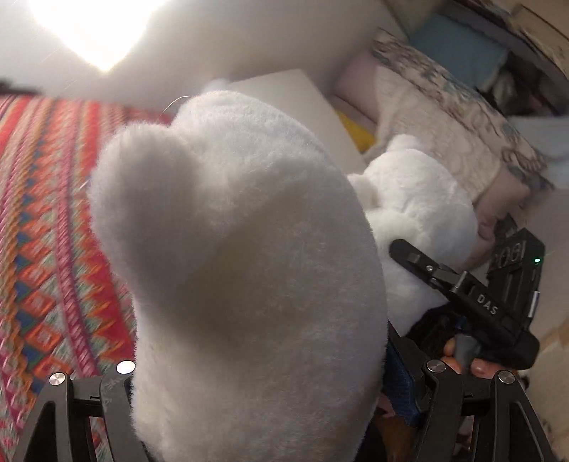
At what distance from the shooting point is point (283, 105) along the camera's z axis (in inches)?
22.61
